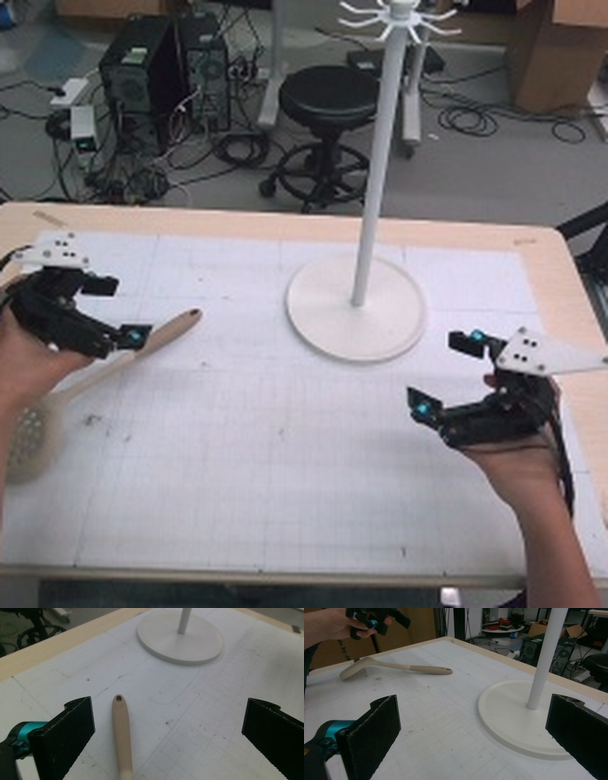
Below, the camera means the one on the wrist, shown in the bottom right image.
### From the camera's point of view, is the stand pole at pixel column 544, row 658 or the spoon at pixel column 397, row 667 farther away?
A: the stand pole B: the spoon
B

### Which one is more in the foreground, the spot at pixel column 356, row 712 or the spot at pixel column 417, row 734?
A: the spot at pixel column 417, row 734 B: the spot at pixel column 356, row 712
A

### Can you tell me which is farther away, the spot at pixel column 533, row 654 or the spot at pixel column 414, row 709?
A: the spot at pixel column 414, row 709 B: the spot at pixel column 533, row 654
B

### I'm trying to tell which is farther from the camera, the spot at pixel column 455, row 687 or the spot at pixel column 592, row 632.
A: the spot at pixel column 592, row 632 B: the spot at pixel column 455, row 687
A

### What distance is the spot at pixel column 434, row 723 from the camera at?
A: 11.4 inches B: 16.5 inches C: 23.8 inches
A

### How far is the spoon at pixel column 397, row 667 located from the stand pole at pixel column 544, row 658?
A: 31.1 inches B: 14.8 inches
B

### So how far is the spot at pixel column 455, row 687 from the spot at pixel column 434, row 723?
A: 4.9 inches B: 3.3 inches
A

